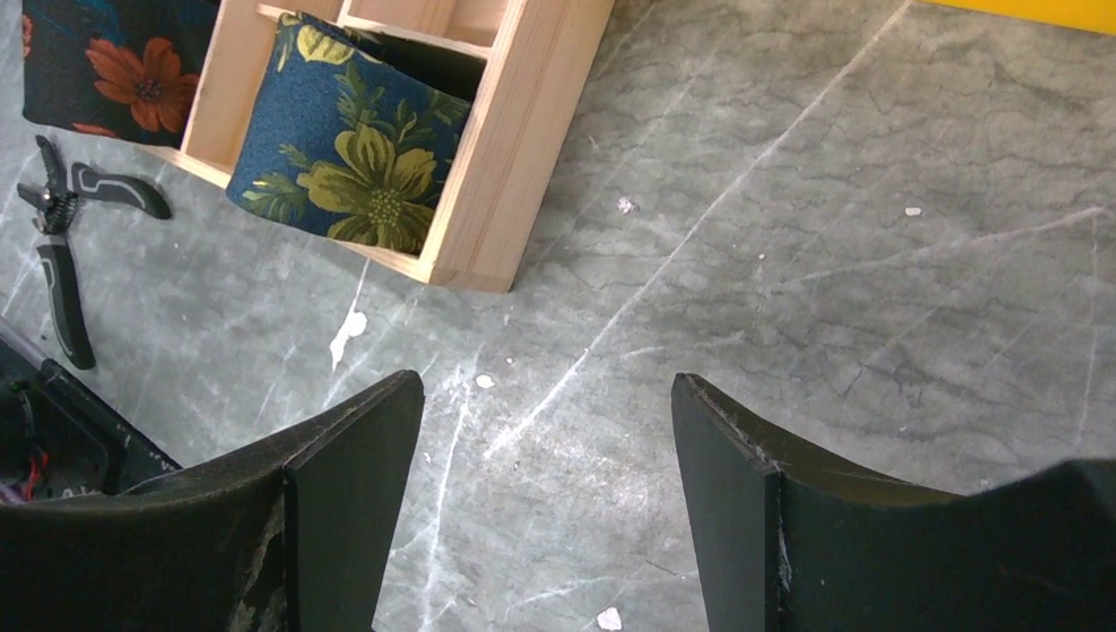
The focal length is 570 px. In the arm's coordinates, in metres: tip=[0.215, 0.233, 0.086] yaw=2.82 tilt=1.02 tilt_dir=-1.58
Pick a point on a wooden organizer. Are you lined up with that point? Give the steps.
Wooden organizer: pixel (532, 38)
Spot straight below the gripper: (643, 376)
Error right in the picture ≈ -0.023 m
Error up in the picture ≈ 0.116 m
Picture right, in the arm's axes = (cos(yaw), sin(yaw)) = (cos(2.82), sin(2.82)) = (-0.949, 0.316)
Picture up, in the arm's axes = (-sin(yaw), cos(yaw)) = (-0.316, -0.949)
Move = error right × picture right + error up × picture up = -0.023 × (-0.949, 0.316) + 0.116 × (-0.316, -0.949) = (-0.015, -0.117) m
Target = tip + move = (0.215, 0.233) + (-0.015, -0.117) = (0.200, 0.116) m
Length of the move = √((-0.015)² + (-0.117)²) = 0.118 m
Lined up (within 0.02 m)? 0.118 ≥ 0.02, so no
